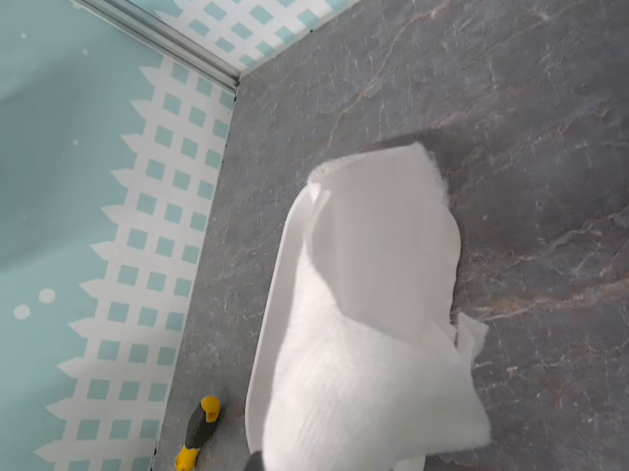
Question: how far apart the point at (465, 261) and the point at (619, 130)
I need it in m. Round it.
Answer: 0.12 metres

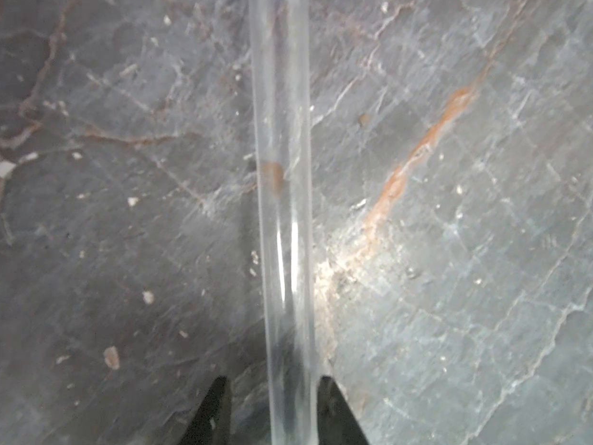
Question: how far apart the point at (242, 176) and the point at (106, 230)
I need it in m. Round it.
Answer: 0.04 metres

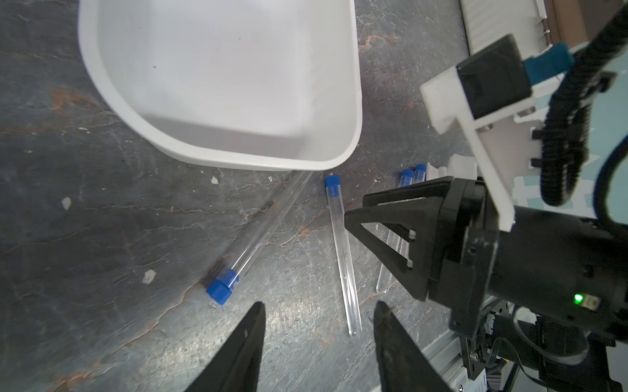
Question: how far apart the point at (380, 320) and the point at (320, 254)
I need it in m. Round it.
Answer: 0.14 metres

